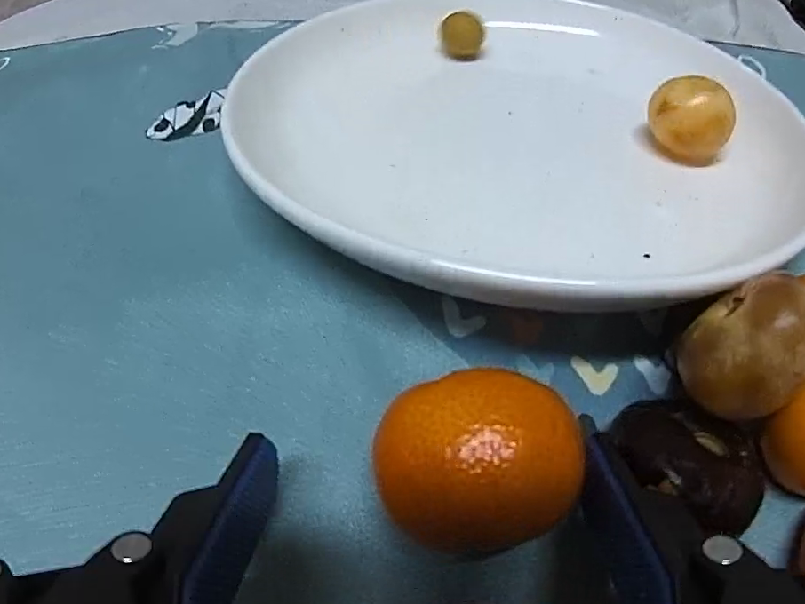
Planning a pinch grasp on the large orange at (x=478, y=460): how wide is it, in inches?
approximately 1.7 inches
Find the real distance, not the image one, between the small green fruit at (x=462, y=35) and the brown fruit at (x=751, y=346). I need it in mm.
approximately 228 millimetres
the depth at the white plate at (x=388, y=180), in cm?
approximately 20.4 centimetres
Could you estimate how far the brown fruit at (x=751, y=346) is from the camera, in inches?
approximately 4.2 inches
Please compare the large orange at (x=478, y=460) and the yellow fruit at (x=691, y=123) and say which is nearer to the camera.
the large orange
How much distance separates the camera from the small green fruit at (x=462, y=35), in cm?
approximately 26.8 centimetres
